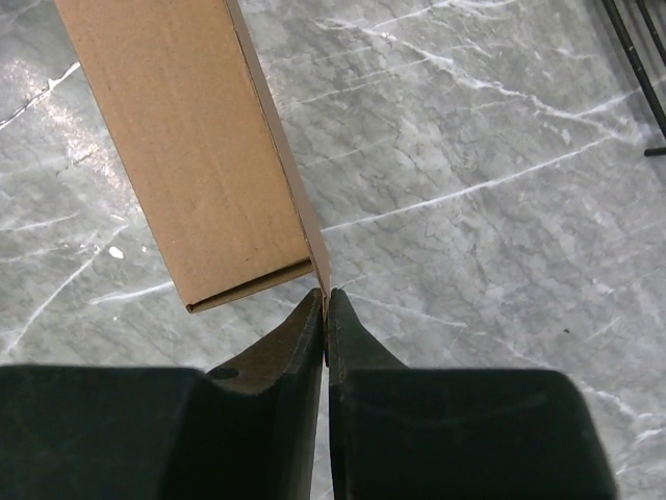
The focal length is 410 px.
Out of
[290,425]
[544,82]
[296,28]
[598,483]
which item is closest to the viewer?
[598,483]

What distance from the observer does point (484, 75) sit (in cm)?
24.0

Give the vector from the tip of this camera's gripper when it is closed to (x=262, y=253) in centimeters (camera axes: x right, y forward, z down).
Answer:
(-2.1, -0.9, -1.6)

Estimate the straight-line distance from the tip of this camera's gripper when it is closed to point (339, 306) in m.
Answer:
0.028

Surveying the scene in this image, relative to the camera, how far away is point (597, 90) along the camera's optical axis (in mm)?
251

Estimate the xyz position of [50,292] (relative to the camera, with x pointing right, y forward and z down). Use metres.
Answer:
(-0.161, 0.225, 0.025)

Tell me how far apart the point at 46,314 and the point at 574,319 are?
32.6cm

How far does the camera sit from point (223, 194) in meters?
0.135

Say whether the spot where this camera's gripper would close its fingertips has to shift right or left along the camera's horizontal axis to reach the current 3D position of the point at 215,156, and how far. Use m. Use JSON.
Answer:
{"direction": "left", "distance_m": 0.035}

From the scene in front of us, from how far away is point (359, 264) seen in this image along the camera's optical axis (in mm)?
247

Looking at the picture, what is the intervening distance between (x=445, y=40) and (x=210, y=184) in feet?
0.570

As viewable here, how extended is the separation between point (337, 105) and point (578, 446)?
0.223 meters

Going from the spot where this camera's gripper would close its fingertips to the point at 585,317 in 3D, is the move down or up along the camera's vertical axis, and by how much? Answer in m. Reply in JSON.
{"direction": "down", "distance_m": 0.029}

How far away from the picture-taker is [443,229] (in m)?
0.251

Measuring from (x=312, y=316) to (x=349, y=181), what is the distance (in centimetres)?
13.9

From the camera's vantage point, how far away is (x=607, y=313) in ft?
0.908

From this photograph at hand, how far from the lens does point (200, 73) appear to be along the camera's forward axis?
12.8 cm

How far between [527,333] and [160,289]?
0.761 ft

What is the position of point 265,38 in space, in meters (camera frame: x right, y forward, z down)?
(-0.041, 0.221, -0.113)

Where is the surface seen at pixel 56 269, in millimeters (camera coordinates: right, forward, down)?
(-157, 224, 12)

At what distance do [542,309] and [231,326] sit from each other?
20.0cm

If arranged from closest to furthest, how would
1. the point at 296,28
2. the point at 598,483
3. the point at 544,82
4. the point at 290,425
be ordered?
1. the point at 598,483
2. the point at 290,425
3. the point at 296,28
4. the point at 544,82

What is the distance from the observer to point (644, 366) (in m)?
0.288

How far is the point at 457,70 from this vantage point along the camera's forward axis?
0.779 feet

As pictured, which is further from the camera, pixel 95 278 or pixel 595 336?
pixel 595 336

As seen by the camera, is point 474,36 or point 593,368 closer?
point 474,36

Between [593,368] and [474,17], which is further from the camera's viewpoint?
[593,368]
